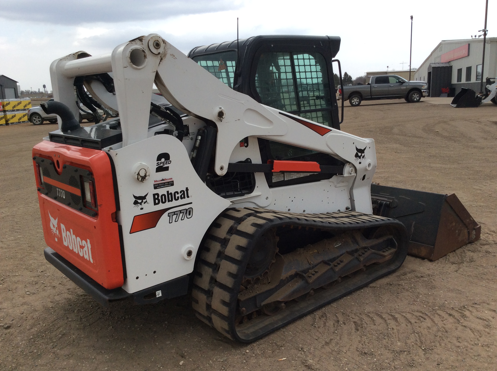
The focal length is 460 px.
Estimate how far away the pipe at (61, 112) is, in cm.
353.6
